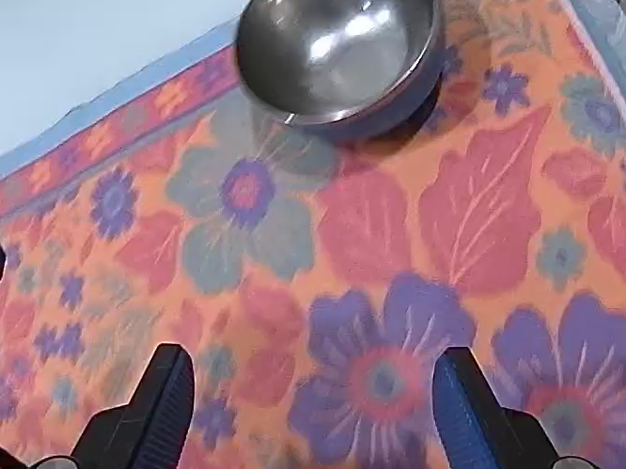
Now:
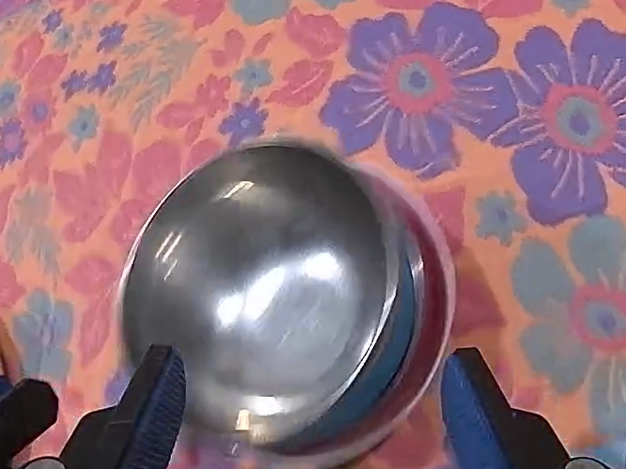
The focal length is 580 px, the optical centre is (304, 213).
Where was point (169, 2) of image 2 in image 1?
[120, 253]
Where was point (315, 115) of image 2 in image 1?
[284, 418]
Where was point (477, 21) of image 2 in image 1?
[449, 300]
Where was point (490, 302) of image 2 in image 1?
out of view
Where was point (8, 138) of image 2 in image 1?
out of view
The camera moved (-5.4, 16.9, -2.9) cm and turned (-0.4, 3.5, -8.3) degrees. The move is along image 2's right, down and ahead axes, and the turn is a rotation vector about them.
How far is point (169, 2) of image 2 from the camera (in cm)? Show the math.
Same point in image 1: (120, 253)
Lens distortion: too large to triangulate
Estimated depth ≈ 42.2 cm
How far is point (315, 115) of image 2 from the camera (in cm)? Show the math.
Same point in image 1: (284, 418)
Lens distortion: too large to triangulate
Estimated depth ≈ 34.2 cm
